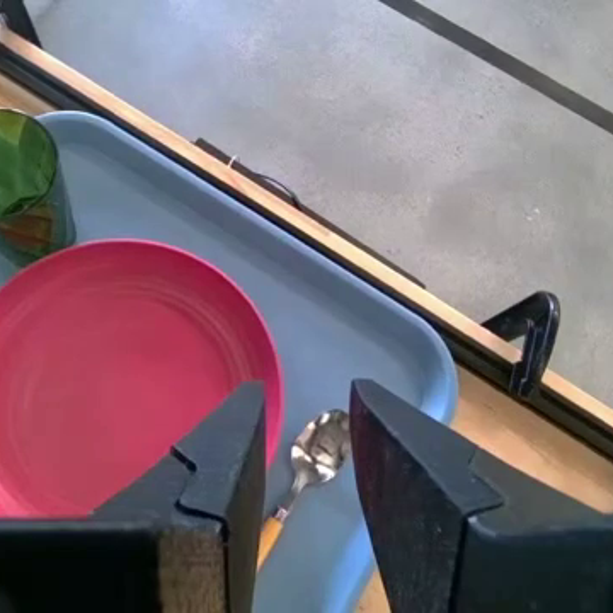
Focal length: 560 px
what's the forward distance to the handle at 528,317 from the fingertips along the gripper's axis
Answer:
~35.4 cm
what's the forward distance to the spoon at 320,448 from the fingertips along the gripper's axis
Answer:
~27.0 cm
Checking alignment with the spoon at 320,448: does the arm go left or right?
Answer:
right
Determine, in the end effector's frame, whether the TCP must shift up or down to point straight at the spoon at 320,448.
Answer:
down
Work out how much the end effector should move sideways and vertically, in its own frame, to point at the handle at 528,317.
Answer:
right 22.5 cm; down 12.2 cm
